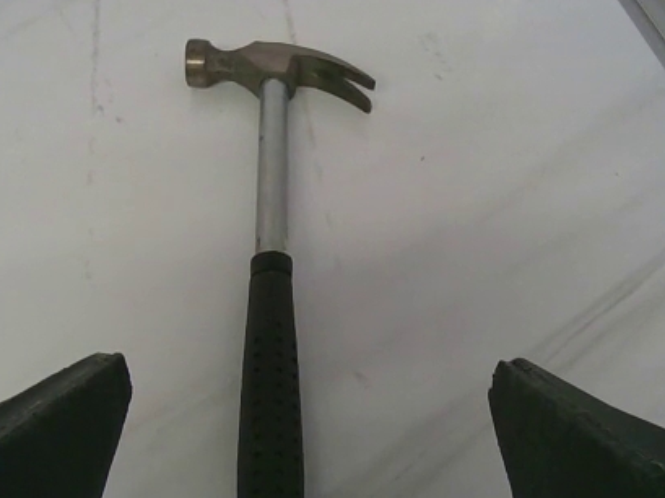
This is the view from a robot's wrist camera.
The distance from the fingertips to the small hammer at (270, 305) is 2.7 inches.
